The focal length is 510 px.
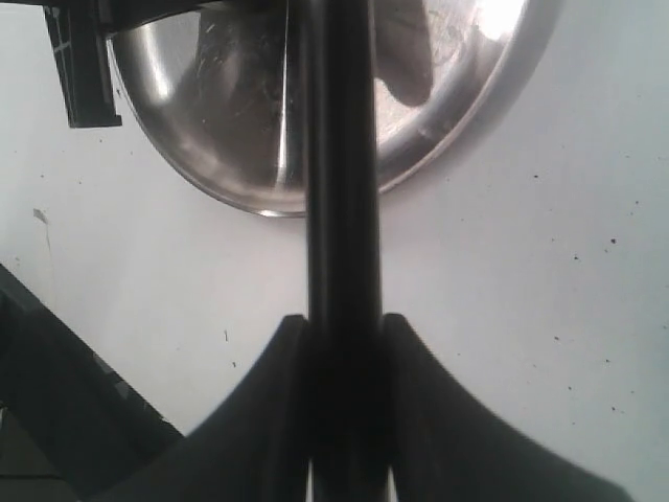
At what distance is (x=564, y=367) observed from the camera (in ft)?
0.791

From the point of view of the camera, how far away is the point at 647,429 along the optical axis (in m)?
0.228

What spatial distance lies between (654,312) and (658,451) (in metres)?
0.062

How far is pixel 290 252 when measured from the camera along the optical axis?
307 millimetres

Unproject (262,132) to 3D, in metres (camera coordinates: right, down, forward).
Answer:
(-0.041, -0.057, 0.304)

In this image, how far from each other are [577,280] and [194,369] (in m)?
0.249

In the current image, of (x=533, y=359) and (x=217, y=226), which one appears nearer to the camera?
(x=533, y=359)

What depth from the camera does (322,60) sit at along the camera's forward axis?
10.3cm

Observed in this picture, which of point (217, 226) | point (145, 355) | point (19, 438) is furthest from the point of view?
point (19, 438)

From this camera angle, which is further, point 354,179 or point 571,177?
point 571,177

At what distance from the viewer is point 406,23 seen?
25.7 cm

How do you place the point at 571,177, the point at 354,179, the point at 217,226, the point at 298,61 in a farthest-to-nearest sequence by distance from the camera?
the point at 217,226, the point at 298,61, the point at 571,177, the point at 354,179

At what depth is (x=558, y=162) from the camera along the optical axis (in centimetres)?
23.3

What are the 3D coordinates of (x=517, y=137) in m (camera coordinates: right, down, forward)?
(0.086, -0.042, 0.240)

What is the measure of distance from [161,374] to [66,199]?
6.05 inches

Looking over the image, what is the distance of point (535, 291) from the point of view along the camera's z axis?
0.799ft

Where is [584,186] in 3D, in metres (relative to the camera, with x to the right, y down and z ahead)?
(0.111, -0.019, 0.229)

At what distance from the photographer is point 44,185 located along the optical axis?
409mm

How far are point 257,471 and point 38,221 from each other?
0.422m

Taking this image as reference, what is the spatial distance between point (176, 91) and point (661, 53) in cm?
26.0

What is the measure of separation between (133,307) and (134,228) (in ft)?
0.193

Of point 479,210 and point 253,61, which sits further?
point 253,61

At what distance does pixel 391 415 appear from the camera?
0.254ft
